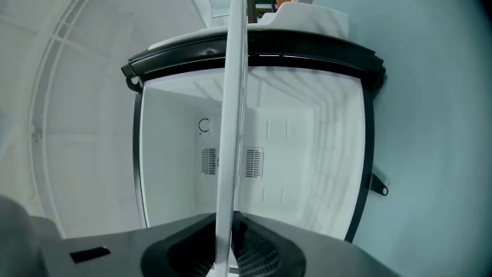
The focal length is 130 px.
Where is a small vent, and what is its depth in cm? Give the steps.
Position in the image: (250, 162)
Opposite edges: (254, 148), (254, 178)
Apparent span = 178 − 148 = 30 px
Real span ≈ 9.1 cm
Distance = focal length × real span ÷ apparent span = 130 × 9.1 ÷ 30 = 39.4 cm
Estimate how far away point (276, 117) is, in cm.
35.8
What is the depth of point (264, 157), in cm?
37.2
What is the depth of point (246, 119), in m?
0.376
